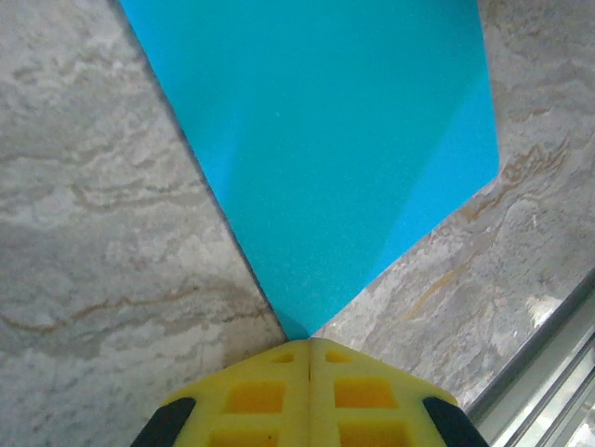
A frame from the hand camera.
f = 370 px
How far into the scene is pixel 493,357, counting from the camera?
152 mm
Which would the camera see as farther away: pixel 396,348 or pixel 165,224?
pixel 396,348
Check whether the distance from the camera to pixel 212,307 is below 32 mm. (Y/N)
N
